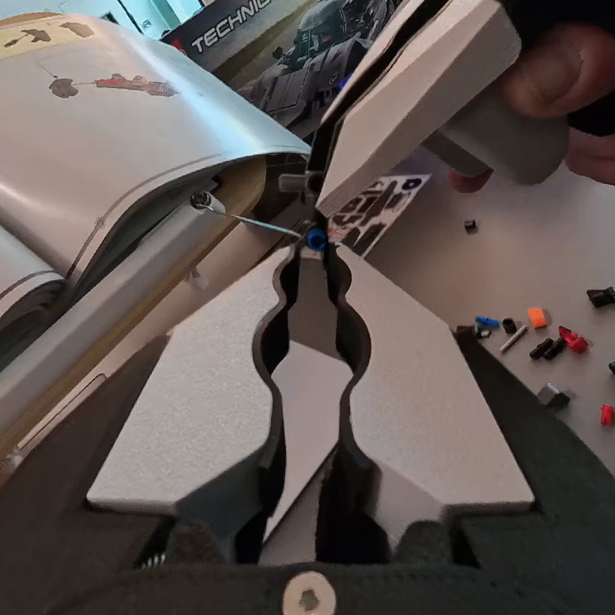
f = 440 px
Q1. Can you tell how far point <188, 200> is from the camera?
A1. It's 25.6 centimetres away.

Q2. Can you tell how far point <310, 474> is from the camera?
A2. It's 30.1 centimetres away.

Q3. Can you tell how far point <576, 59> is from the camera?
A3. It's 10.7 centimetres away.

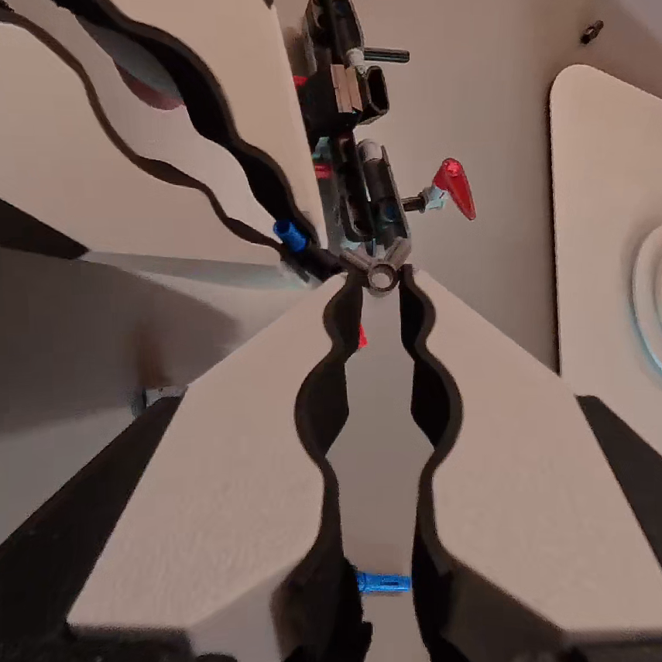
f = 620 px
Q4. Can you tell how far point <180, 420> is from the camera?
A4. It's 9.1 centimetres away.

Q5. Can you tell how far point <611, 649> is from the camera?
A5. It's 6.0 centimetres away.

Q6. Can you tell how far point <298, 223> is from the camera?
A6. It's 15.3 centimetres away.

